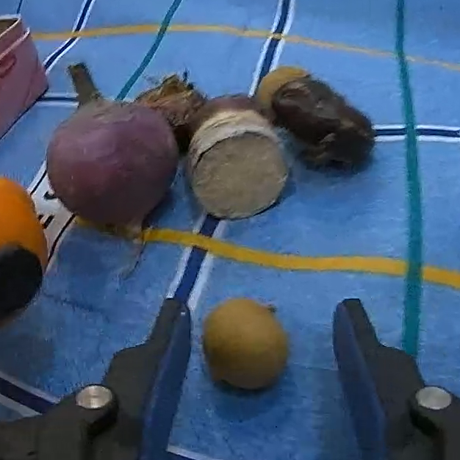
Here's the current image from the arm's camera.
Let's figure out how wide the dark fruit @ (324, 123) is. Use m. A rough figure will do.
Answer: It measures about 0.03 m.
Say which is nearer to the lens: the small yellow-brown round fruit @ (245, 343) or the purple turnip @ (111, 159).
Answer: It looks like the small yellow-brown round fruit is nearer.
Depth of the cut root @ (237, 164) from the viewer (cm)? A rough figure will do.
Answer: Close to 16 cm.
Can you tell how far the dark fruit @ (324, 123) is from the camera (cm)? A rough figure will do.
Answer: It's about 17 cm away.
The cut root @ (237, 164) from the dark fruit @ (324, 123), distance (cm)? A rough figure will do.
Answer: About 4 cm, straight-line.
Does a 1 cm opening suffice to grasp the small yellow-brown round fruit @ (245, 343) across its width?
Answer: No.
